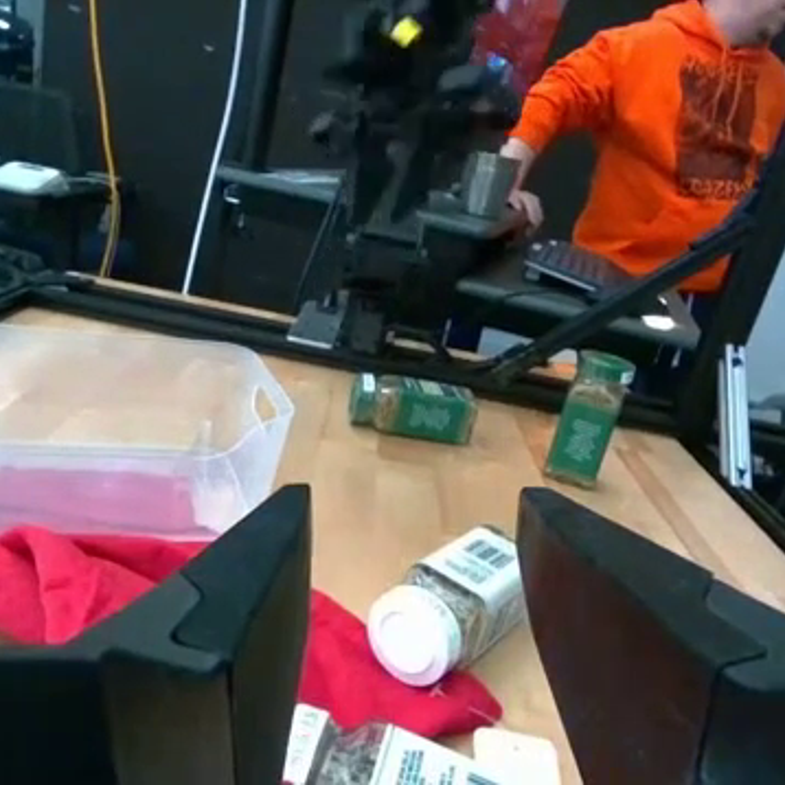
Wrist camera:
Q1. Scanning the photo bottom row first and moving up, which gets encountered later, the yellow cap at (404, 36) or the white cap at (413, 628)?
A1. the yellow cap

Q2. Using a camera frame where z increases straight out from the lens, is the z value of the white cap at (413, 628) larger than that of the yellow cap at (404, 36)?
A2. no

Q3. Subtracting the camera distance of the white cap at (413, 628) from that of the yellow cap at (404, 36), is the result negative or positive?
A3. positive

